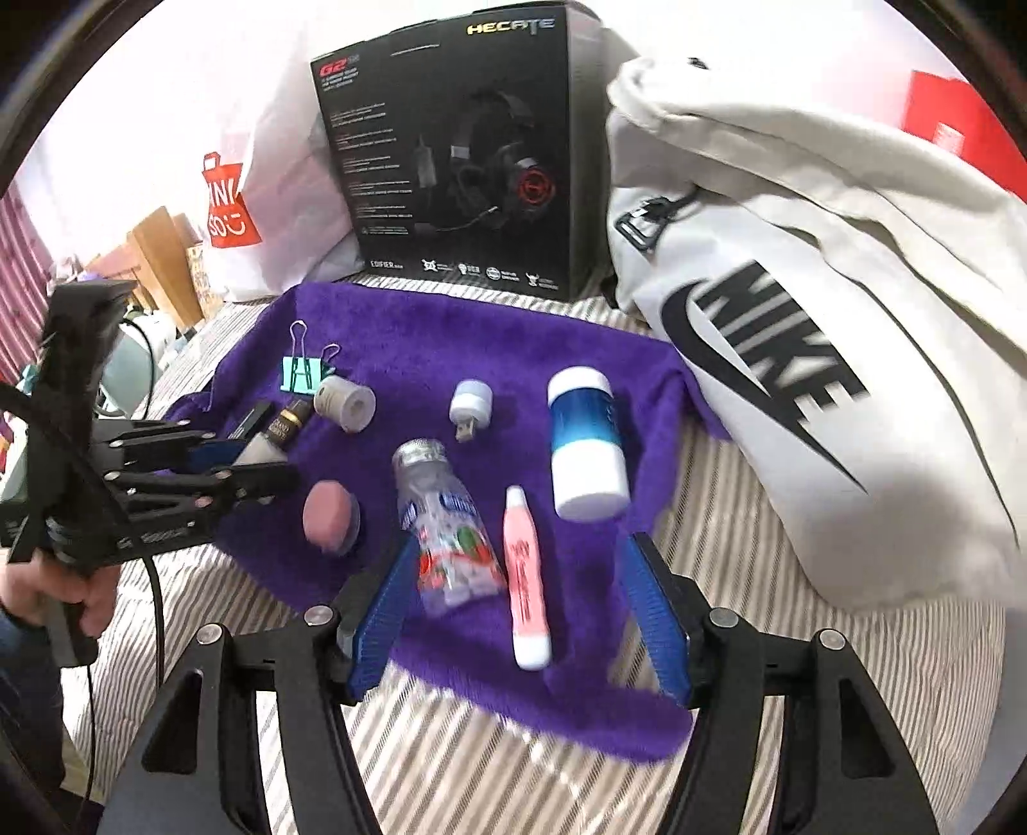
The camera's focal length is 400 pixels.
[request] Scanning the photo bottom row first and moving up, which gets encountered later, the pink tube or the blue-white bottle @ (588, 444)?
[reply] the blue-white bottle
[request] If the items were numbered upward starting from the bottom of the picture, which of the pink tube or the blue-white bottle @ (588, 444) gets the smaller number?
[reply] the pink tube
